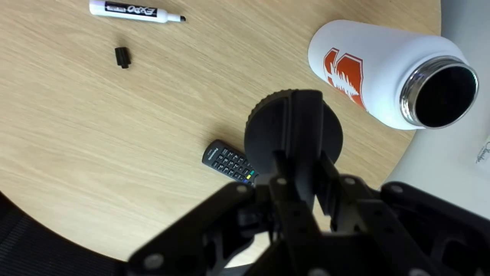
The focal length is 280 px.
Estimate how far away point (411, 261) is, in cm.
7.3
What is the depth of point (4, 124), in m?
0.420
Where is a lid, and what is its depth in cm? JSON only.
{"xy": [264, 134], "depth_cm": 18.1}
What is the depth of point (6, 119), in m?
0.417
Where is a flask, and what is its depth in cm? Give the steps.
Position in the image: (383, 68)
Opposite edges: (384, 124), (400, 30)
Apparent size = √((400 - 384)² + (124 - 30)²) = 95 px
Actual size ≈ 9.1 cm
Distance from the camera = focal length · actual size / apparent size = 280 · 9.1 / 95 = 26.8 cm
